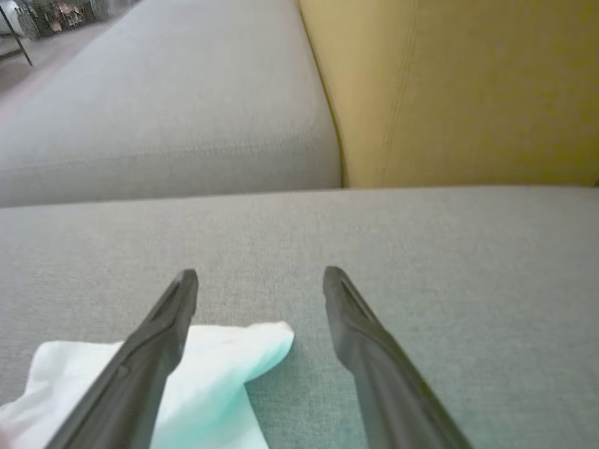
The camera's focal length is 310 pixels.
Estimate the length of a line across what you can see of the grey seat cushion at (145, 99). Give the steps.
Real size ~ 48.4 cm
Opposite edges: (23, 106), (322, 89)
Size in the image = sqrt((322 - 23)**2 + (106 - 89)**2) = 299 px
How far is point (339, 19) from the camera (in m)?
0.45
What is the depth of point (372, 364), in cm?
7.5
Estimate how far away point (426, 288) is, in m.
0.18
